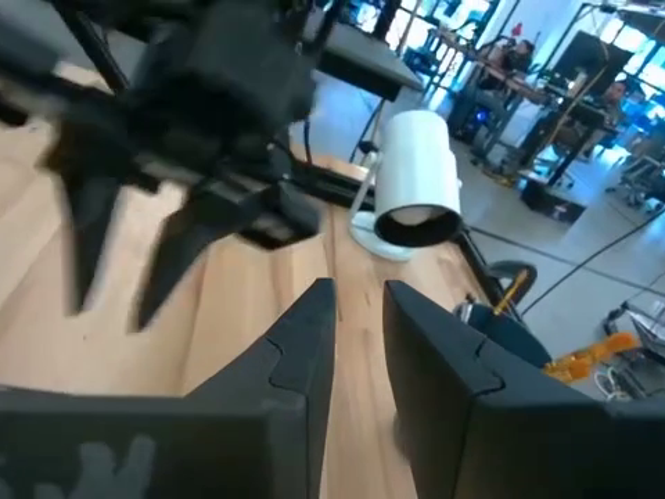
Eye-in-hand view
Of the spot at (x=510, y=24) and the spot at (x=180, y=244), is the latter farther from the camera? (yes/no) -> no
Can you tell if the spot at (x=575, y=117) is closer to the camera than the spot at (x=219, y=250)? (yes/no) -> no
Distance of the spot at (x=270, y=232) from the lens? (Unit: cm) Tell me briefly. -> About 27.2 cm from the camera.
Please tell me the depth of the spot at (x=412, y=269) as seen from the camera. (Unit: cm) Tell me briefly. -> Approximately 61.2 cm.
